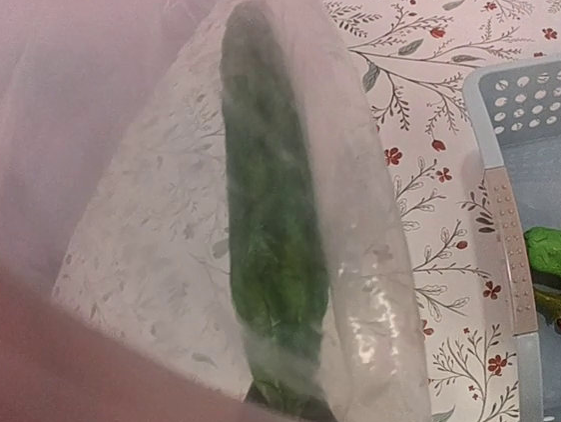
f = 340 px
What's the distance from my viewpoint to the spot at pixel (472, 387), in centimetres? Maybe 17.6 centimetres.
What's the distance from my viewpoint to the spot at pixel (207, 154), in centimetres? Maybe 41.4 centimetres.
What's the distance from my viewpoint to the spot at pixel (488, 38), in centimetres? Maybe 25.4 centimetres.
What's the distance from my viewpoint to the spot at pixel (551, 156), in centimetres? Maybe 19.4 centimetres.
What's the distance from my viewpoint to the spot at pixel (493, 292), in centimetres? Maybe 19.2 centimetres.
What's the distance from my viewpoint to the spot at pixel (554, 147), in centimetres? Maybe 19.5 centimetres.
